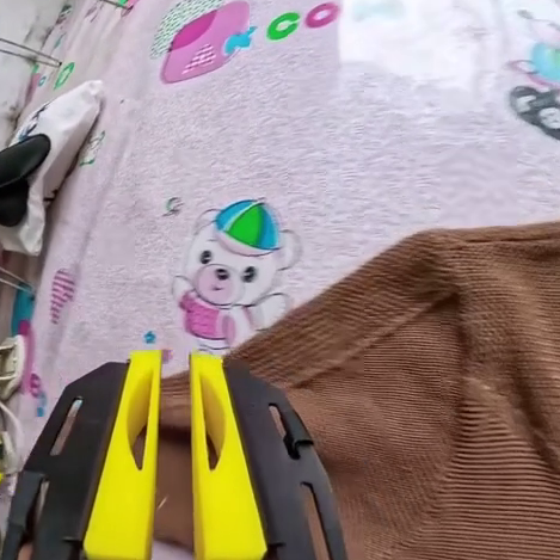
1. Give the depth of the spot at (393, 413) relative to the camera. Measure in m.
~0.18 metres.
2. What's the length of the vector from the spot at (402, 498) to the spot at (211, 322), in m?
~0.19 metres.
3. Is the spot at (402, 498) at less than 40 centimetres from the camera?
Yes.
